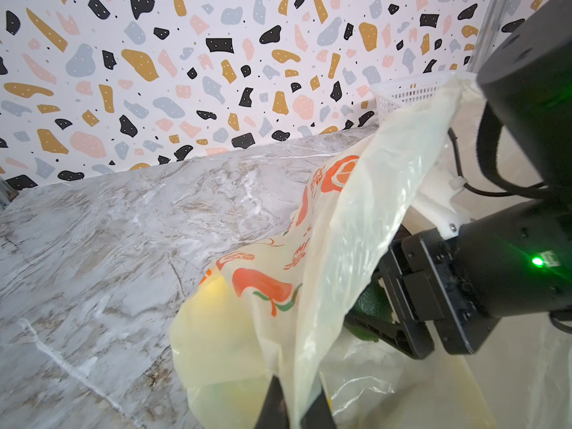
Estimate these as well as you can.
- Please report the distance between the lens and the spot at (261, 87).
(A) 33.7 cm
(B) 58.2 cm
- B
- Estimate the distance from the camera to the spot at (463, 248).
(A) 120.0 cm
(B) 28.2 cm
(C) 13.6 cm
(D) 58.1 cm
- C
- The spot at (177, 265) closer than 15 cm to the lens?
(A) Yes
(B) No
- B
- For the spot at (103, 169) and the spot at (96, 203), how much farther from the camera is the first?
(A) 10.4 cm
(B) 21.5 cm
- A
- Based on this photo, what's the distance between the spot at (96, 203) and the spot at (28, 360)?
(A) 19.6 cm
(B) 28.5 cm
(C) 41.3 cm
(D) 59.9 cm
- B
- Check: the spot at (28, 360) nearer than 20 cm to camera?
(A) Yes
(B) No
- B
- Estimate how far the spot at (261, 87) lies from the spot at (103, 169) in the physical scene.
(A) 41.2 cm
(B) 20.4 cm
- A
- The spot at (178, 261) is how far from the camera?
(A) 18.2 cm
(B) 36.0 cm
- B
